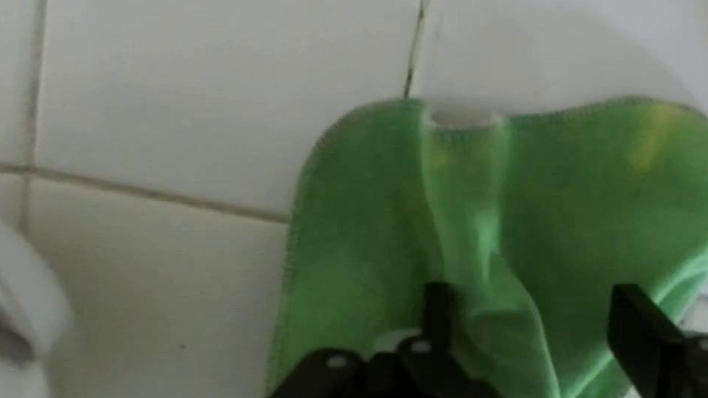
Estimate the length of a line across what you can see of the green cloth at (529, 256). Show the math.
Actual span: about 13.5 cm
Endpoints: (293, 217), (700, 285)
Span in pixels = sqrt((700 - 293)^2 + (285 - 217)^2) = 413 px
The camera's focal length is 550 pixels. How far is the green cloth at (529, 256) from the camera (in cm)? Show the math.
Depth = focal length * actual span / span in pixels = 550 * 13.5 / 413 = 18.0 cm
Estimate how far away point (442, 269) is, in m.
0.174
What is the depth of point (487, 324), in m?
0.172
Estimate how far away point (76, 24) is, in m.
0.162
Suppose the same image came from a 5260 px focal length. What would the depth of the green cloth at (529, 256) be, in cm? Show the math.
Depth = focal length * actual span / span in pixels = 5260 * 13.5 / 413 = 171.9 cm
